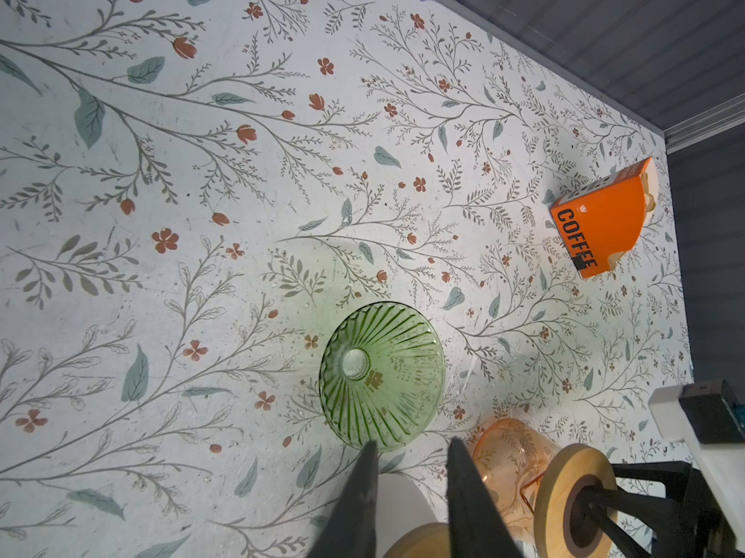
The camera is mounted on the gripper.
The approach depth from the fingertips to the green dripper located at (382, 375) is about 151 mm.
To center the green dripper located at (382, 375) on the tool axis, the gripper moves 23 mm to the left and 107 mm down.
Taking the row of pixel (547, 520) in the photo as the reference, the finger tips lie above it.
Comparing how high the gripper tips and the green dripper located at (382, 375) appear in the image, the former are lower.
